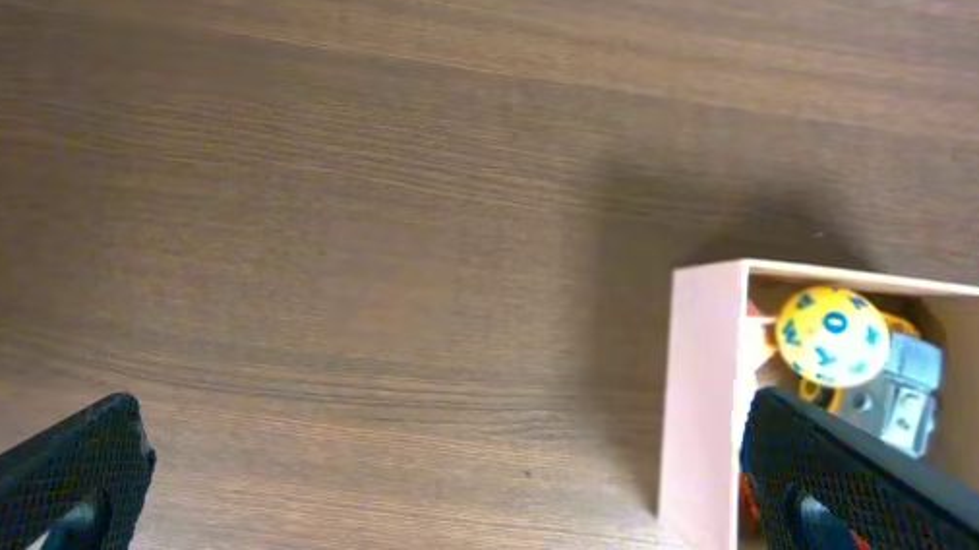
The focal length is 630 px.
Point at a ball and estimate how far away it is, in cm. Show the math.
Location: (830, 330)
Edges: (831, 287), (831, 386)
Size in the image = 386 - 287 = 99 px
Actual size ≈ 6.3 cm
Distance from the camera = focal length × actual size / size in the image = 630 × 6.3 / 99 = 40.1 cm
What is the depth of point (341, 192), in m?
0.482
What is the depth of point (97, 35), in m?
0.491
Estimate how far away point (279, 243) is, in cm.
47.2
